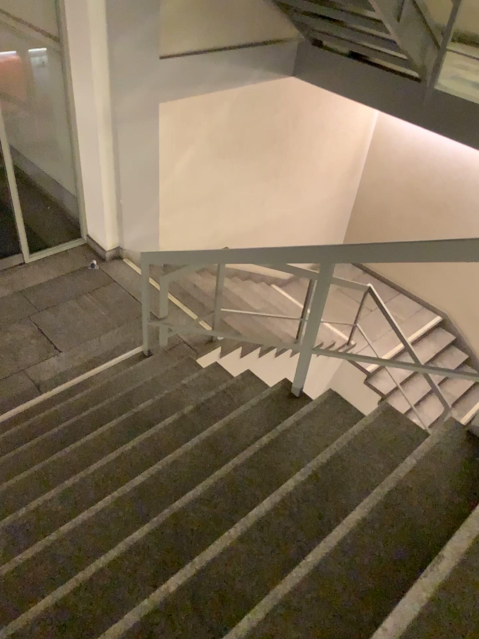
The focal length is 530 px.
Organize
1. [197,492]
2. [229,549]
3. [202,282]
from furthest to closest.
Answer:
[202,282], [197,492], [229,549]

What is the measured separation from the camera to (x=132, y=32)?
13.5ft

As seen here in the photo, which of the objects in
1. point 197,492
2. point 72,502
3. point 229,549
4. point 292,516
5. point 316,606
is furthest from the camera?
point 72,502

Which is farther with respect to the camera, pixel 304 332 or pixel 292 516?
pixel 304 332

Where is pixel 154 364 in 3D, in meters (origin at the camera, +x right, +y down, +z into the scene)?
(-0.62, 0.38, 3.88)

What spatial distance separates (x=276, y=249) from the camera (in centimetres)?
257

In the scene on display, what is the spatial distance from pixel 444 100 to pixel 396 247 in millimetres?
3150

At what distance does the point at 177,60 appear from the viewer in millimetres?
4582

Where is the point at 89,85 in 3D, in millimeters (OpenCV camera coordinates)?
(-1211, -1855, 4289)

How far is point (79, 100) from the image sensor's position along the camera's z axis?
4.34 m

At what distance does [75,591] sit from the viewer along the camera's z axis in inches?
72.9

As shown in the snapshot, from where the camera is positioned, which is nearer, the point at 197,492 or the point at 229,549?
the point at 229,549

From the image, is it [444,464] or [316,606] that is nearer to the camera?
[316,606]

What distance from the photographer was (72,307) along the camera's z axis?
4676 millimetres

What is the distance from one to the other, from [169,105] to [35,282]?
2.07m

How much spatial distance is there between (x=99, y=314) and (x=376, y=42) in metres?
3.23

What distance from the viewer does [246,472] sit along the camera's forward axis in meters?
2.31

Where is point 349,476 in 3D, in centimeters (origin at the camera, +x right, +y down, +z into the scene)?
(44, 66, 210)

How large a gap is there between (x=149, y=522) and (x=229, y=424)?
2.38 feet

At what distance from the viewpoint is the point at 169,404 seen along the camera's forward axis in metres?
3.13

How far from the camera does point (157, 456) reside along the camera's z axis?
2613mm

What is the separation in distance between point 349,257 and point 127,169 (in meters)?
3.21

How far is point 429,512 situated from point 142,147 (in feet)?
12.9
